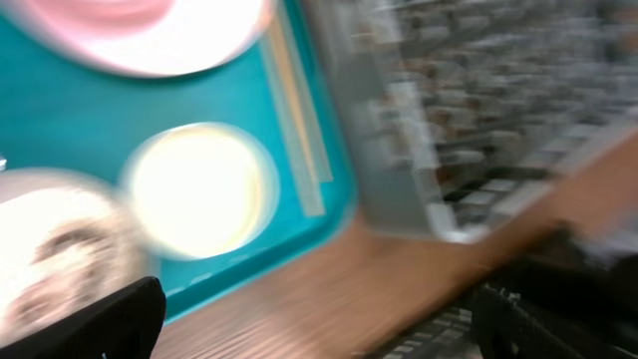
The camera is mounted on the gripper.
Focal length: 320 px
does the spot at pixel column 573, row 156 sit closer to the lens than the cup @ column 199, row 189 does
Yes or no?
no

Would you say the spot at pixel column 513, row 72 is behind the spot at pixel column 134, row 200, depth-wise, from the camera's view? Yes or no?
yes

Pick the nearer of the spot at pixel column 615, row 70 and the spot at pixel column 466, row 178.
the spot at pixel column 466, row 178

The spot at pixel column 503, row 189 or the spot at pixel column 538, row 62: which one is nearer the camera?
the spot at pixel column 503, row 189

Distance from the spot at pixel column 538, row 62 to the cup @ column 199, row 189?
~467 mm

